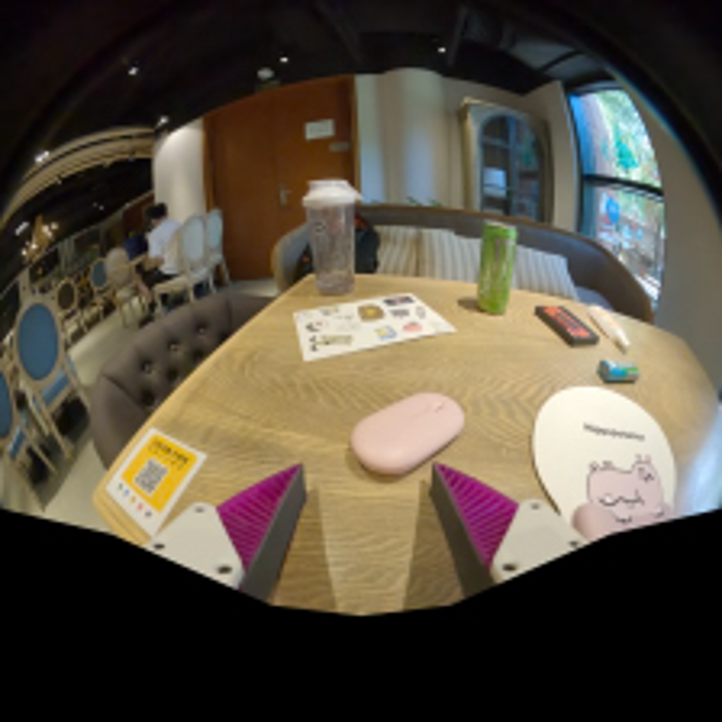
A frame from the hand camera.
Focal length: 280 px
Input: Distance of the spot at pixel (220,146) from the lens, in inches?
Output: 92.2 inches
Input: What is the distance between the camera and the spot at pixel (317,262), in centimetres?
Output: 49.5 centimetres
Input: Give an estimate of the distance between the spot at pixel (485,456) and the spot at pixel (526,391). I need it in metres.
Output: 0.111 metres
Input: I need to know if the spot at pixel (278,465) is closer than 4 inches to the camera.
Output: No
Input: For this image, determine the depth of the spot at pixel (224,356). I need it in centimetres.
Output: 36.7 centimetres
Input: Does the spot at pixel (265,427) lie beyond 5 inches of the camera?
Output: Yes
